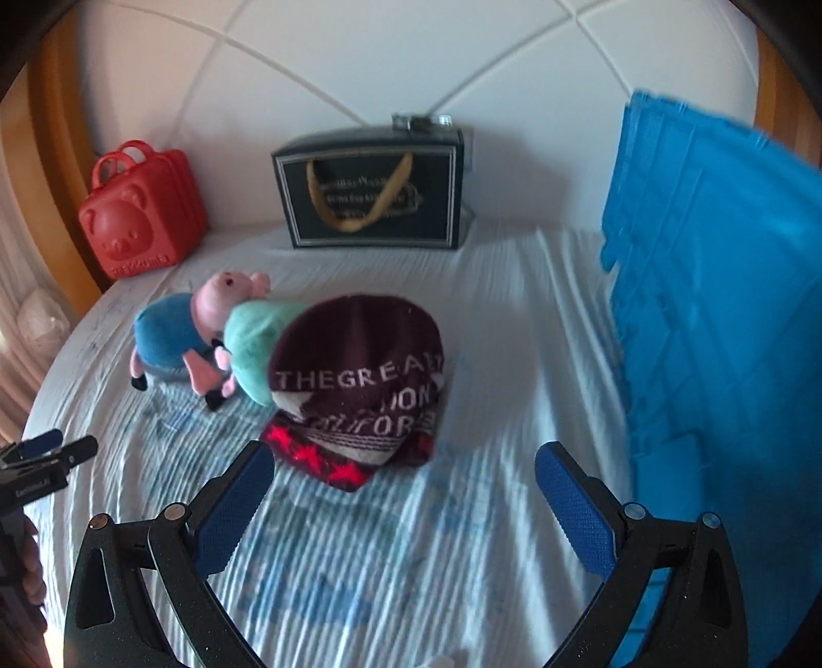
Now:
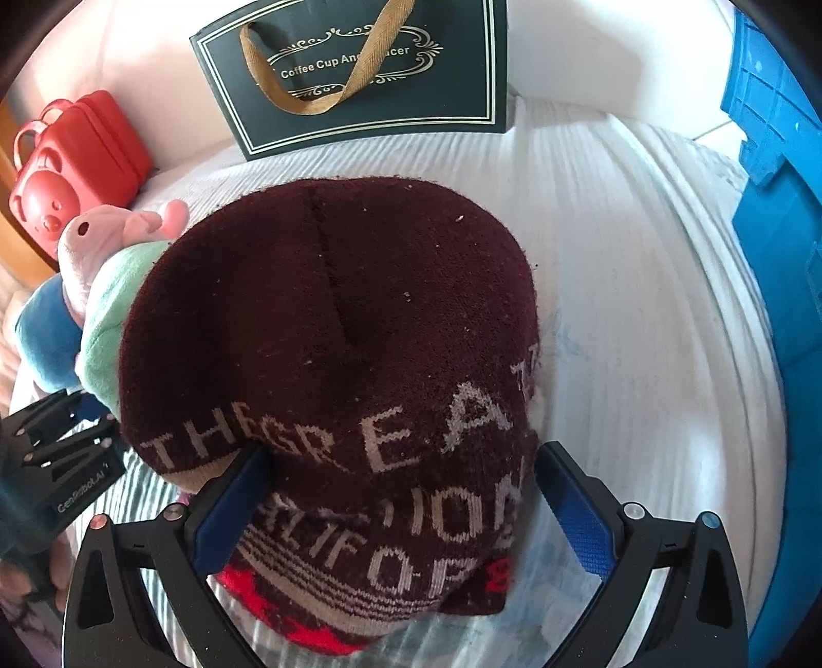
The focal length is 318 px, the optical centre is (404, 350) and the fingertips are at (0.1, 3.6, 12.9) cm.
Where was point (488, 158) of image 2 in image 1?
[443, 268]
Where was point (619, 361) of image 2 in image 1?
[490, 371]
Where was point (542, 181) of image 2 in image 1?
[470, 285]
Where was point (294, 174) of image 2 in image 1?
[328, 267]
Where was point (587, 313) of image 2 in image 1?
[477, 351]
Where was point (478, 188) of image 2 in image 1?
[433, 289]
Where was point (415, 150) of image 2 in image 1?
[402, 262]
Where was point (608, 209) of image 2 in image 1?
[505, 301]
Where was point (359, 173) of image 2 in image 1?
[368, 276]
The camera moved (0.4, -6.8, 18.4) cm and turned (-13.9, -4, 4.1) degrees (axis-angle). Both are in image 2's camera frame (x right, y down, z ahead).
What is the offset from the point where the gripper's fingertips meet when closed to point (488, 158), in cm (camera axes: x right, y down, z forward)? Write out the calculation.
Match in image 1: (443, 268)
Lens distortion: too large to triangulate
Estimated depth ≈ 21.8 cm
Right of the camera ≈ 6.9 cm
Down from the camera ≈ -15.7 cm
From the fingertips = (right, down, depth) - fingertips = (6.9, -15.7, 21.8) - (0.1, 3.6, 12.9) = (6.8, -19.3, 8.9) cm
If I closed now, would that point be between the fingertips? no
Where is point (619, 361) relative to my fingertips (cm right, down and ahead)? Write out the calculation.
Match in image 1: (490, 371)
Lens distortion: too large to triangulate
Estimated depth ≈ 13.2 cm
Right of the camera ≈ 10.7 cm
Down from the camera ≈ 0.5 cm
From the fingertips = (right, down, depth) - fingertips = (10.7, 0.5, 13.2) - (0.1, 3.6, 12.9) = (10.6, -3.1, 0.3) cm
If I closed now, would that point be between the fingertips? no
